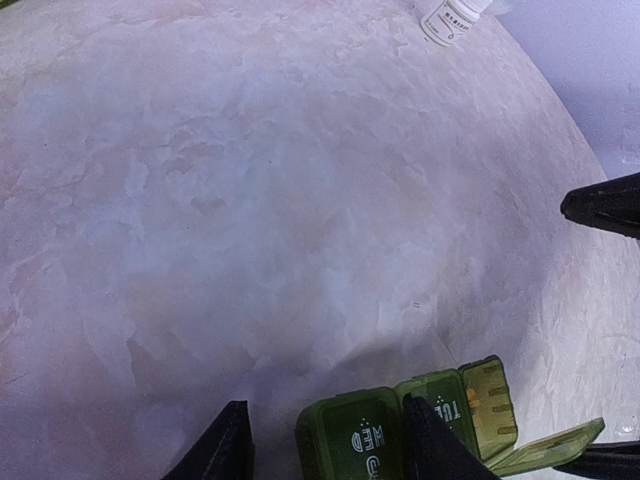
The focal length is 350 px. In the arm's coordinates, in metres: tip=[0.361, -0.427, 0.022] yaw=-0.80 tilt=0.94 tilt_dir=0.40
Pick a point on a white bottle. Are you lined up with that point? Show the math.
White bottle: pixel (445, 24)
Where the gripper would land if lowered vertically: (325, 415)
Error right in the picture ≈ 0.108 m
Error up in the picture ≈ 0.253 m
Picture right, in the arm's axes = (cos(yaw), sin(yaw)) = (cos(-0.80), sin(-0.80)) = (0.697, -0.717)
Picture up, in the arm's axes = (-sin(yaw), cos(yaw)) = (0.717, 0.697)
Move = error right · picture right + error up · picture up = 0.108 · (0.697, -0.717) + 0.253 · (0.717, 0.697) = (0.257, 0.099) m
Target = tip + move = (0.361, -0.427) + (0.257, 0.099) = (0.618, -0.328) m
Distance to move = √(0.257² + 0.099²) = 0.275 m
Lined up (within 0.02 m)? 0.275 ≥ 0.02, so no
